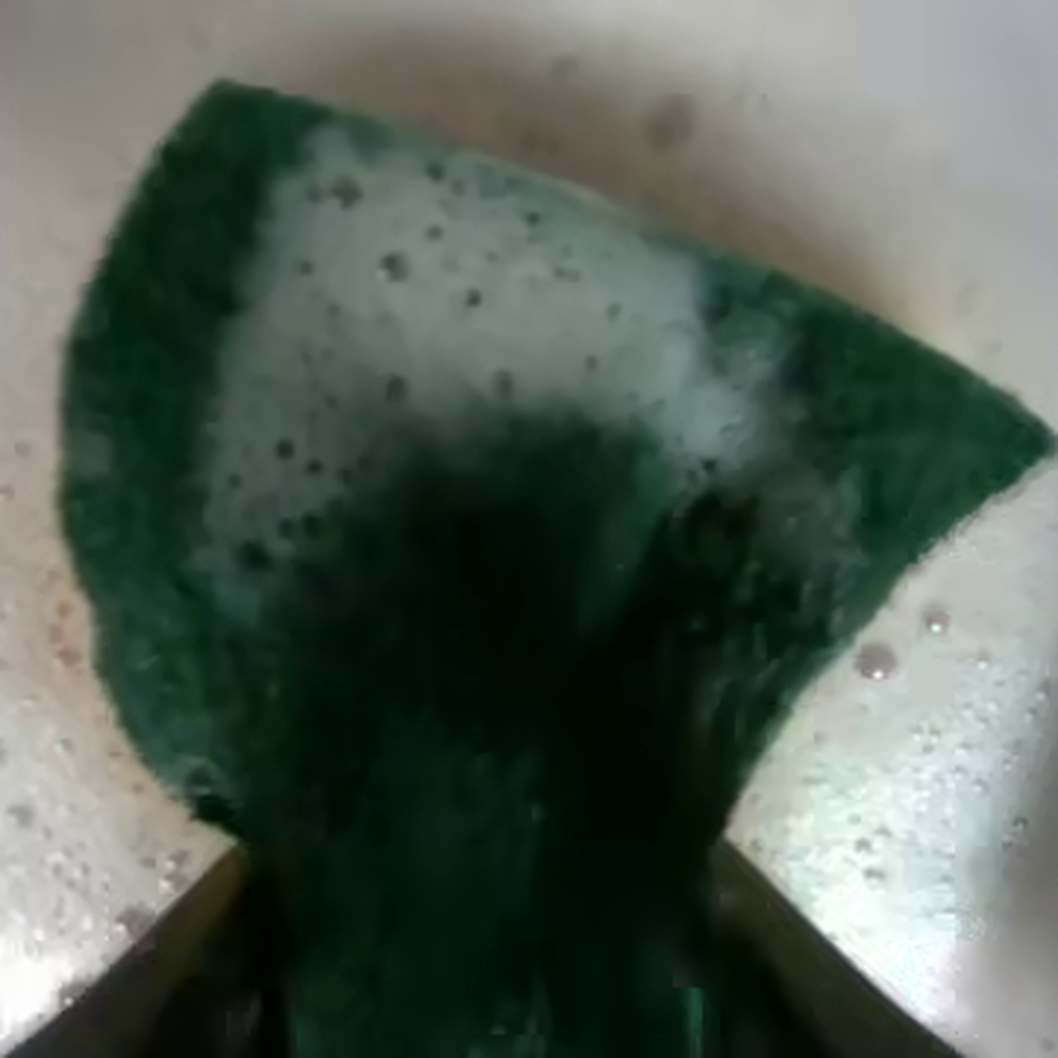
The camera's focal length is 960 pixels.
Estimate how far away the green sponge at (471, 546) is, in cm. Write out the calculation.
Real size ≈ 6.6 cm
Endpoints: (280, 897), (647, 224)
Size in the image = √((647 - 280)² + (897 - 224)²) = 767 px
Depth = focal length · real size / size in the image = 960 · 6.6 / 767 = 8.3 cm
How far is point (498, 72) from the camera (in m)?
0.085
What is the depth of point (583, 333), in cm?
8.2
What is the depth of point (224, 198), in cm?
7.9
